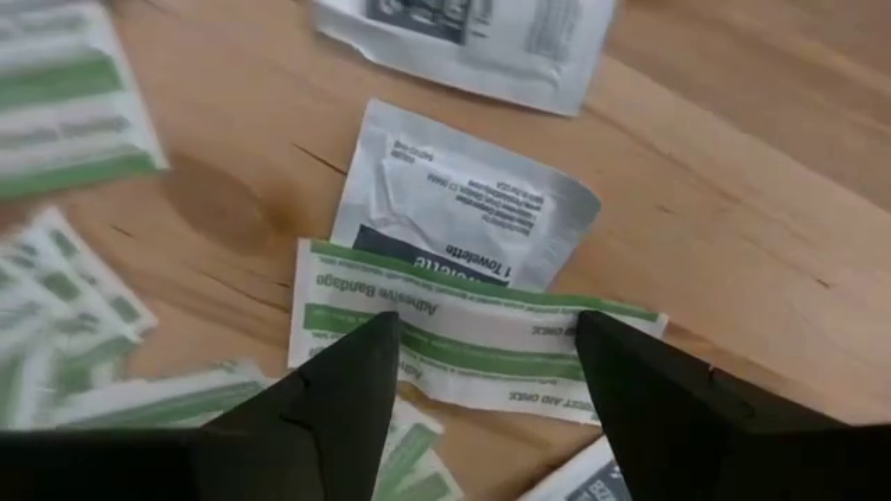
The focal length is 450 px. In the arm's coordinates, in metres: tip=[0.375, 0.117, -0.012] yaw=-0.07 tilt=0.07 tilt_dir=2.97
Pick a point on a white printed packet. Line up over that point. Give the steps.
White printed packet: at (467, 195)
Spot straight below the gripper: (497, 328)
Offset right in the image: about -0.007 m
Offset up in the image: about 0.033 m
Image right, in the arm's axes = (cos(yaw), sin(yaw)) = (cos(-0.07), sin(-0.07)) = (0.998, -0.070)
Image up, in the arm's axes = (-sin(yaw), cos(yaw)) = (0.070, 0.998)
Move = offset right * image right + offset up * image up = -0.007 * (0.998, -0.070) + 0.033 * (0.070, 0.998) = (-0.005, 0.033) m
New position = tip + move = (0.375, 0.117) + (-0.005, 0.033) = (0.370, 0.150) m
Distance to move = sqrt((-0.005)^2 + 0.033^2) = 0.033 m
Lined up already (within 0.02 m)? 0.033 >= 0.02, so no
